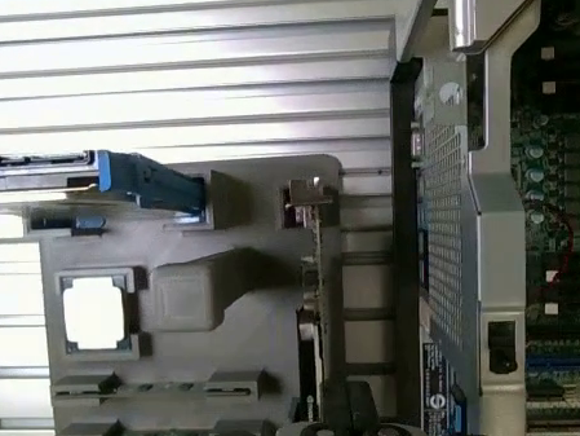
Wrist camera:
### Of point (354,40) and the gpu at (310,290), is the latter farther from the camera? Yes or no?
no

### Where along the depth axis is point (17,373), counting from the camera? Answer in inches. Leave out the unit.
15.6

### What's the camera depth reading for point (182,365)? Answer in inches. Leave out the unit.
14.8

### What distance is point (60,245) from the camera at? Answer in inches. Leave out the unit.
15.1

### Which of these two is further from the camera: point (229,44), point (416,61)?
point (229,44)

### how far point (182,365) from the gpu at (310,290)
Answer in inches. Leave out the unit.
5.4

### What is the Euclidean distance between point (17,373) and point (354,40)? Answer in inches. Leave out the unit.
14.3

